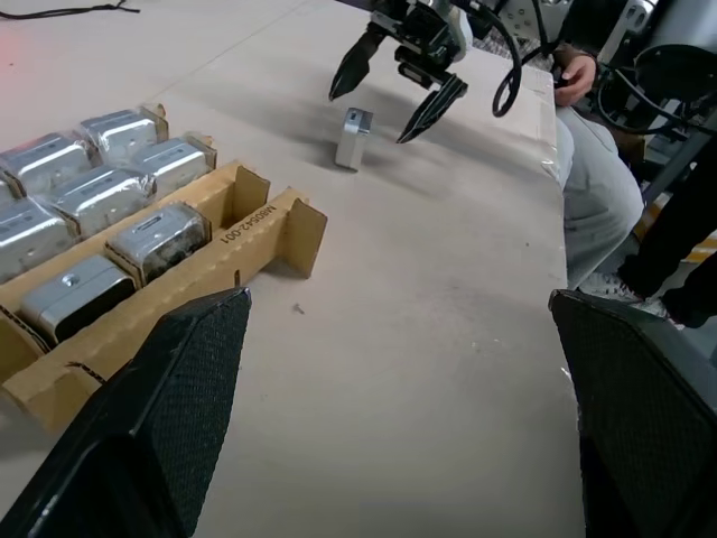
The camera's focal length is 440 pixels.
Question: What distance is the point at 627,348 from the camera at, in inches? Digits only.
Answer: 2.9

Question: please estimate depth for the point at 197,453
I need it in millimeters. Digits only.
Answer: 72

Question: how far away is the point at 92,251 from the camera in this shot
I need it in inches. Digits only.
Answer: 8.4

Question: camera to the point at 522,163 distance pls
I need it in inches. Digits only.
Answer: 17.9

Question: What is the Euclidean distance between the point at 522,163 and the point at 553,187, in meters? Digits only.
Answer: 0.042

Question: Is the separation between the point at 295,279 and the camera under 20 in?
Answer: Yes.

